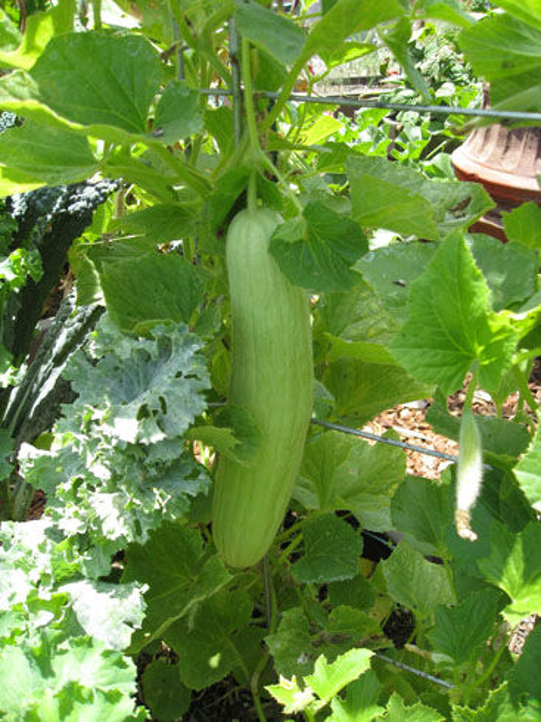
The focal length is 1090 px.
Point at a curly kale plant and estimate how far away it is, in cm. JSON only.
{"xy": [126, 435], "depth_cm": 103.5}
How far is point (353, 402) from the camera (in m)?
1.382
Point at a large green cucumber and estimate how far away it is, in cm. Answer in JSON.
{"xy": [263, 392], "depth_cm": 111.0}
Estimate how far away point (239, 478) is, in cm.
116.0
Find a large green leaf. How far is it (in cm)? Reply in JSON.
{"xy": [454, 324], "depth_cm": 91.7}
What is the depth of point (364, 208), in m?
1.050
